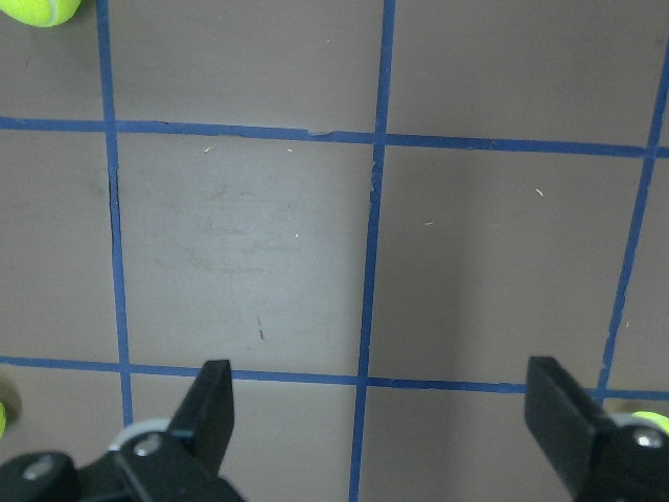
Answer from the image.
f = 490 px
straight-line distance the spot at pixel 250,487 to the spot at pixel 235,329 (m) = 0.18
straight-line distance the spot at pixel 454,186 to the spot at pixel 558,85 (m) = 0.12
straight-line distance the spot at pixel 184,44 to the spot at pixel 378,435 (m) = 0.42
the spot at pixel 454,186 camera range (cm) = 44
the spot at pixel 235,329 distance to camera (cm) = 48
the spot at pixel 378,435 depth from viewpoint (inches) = 20
